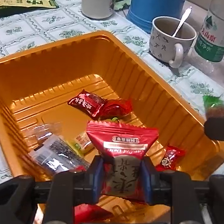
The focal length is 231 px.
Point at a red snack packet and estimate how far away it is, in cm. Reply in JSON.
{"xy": [122, 147], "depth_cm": 14.2}
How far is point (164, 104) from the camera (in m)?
0.29
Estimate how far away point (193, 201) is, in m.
0.07
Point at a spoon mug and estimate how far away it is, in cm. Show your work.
Location: (172, 39)
Opposite edges: (151, 29), (188, 50)
Span in the image = √((188 - 151)² + (50 - 29)²) = 43 px
True span ≈ 7.8 cm
Depth = focal length · true span / span in the image = 231 · 7.8 / 43 = 41.9 cm
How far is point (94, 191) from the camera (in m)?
0.10
